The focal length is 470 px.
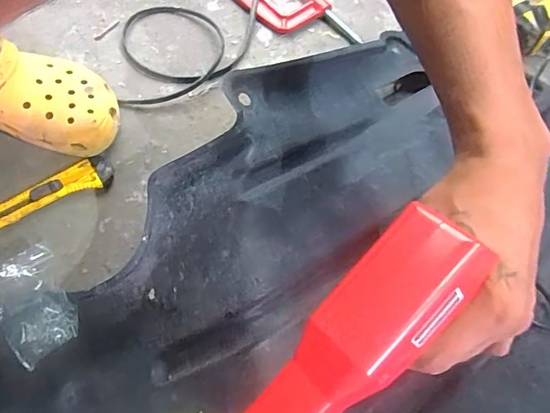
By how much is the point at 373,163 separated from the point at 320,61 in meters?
0.130

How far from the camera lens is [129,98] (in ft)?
1.775

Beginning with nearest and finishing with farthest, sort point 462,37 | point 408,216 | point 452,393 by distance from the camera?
point 408,216 → point 462,37 → point 452,393

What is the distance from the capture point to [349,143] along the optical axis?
475 millimetres

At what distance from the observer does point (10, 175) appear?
48.2 centimetres

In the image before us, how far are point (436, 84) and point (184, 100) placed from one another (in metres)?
0.316

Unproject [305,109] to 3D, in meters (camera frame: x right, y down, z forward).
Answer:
(0.027, -0.097, 0.469)

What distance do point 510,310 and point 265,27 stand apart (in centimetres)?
47.6

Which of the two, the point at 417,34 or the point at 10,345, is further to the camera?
the point at 10,345

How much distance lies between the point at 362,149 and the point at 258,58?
0.221 meters

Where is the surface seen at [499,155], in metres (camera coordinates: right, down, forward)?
(0.123, -0.031, 0.290)

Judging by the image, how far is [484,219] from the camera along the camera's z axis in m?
0.282

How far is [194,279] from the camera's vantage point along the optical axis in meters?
0.381

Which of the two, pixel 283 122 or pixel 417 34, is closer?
pixel 417 34

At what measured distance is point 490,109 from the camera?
295 mm

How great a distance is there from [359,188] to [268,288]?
139 mm

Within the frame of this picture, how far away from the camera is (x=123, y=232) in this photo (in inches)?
18.50

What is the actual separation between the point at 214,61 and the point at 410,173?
0.274 metres

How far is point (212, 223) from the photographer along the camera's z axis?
39.1 cm

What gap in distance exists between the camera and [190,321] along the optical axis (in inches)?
14.79

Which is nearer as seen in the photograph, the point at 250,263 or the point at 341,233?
the point at 250,263

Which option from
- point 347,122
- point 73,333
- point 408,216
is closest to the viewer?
point 408,216

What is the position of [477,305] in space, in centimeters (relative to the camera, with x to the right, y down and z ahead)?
(10.3, 5.0, 27.7)
